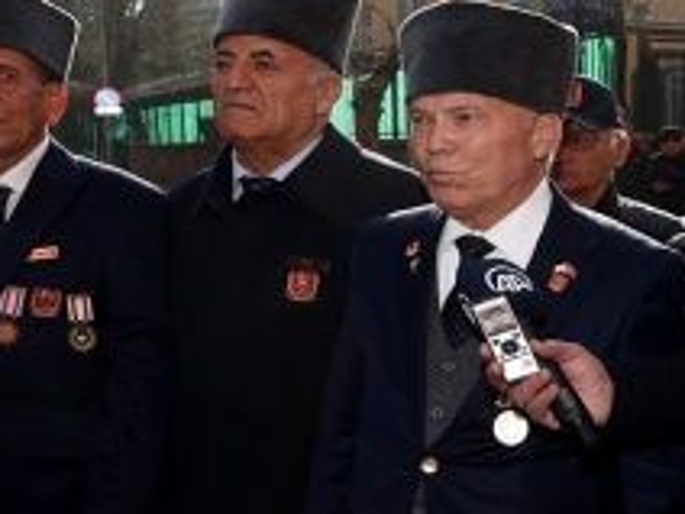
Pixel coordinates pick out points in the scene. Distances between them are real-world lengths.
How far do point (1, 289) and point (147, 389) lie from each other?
16.4 inches

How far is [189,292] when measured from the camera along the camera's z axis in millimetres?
3471

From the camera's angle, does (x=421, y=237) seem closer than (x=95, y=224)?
Yes

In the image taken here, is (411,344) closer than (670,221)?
Yes

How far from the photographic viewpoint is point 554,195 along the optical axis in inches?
114

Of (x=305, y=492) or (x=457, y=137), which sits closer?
(x=457, y=137)

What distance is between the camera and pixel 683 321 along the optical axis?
273 centimetres

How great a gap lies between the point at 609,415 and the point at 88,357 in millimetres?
1478

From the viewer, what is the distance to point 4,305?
3.44 metres

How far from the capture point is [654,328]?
2673mm

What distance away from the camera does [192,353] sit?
3443 millimetres

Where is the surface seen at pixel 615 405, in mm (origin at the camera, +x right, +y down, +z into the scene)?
(476, 260, 2445)

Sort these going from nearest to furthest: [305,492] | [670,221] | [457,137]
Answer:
[457,137], [305,492], [670,221]

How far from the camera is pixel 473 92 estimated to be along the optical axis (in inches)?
112

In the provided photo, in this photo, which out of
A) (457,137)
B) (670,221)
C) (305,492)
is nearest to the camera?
(457,137)

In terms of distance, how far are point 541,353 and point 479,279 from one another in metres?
0.24

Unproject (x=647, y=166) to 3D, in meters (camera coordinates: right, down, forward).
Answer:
(2.48, -0.74, 11.41)

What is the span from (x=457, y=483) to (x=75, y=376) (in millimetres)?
1129

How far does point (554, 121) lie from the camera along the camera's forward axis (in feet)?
9.65

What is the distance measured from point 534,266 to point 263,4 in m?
1.19

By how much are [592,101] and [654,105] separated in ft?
29.6

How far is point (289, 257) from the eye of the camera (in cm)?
340

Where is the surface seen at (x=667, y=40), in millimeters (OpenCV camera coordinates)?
(3148, -2104, 13618)
